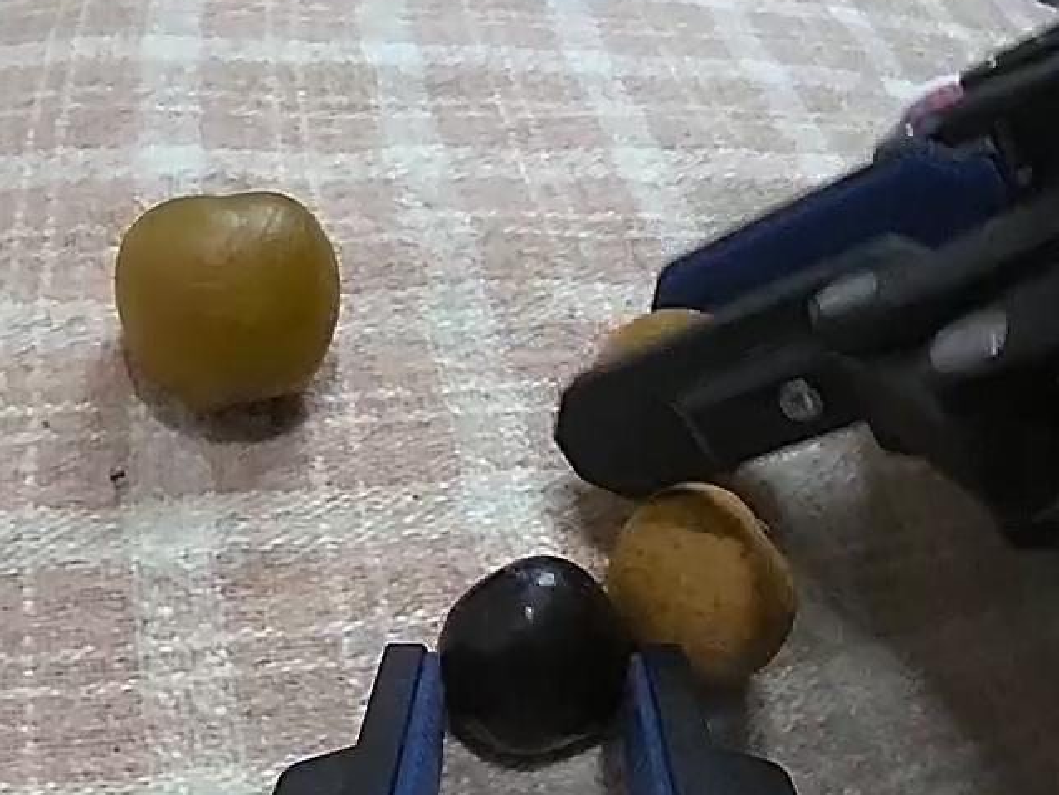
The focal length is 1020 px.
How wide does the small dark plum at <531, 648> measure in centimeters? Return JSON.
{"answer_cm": 2.3}
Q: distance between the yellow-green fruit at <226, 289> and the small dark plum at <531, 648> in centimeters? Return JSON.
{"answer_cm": 6.2}
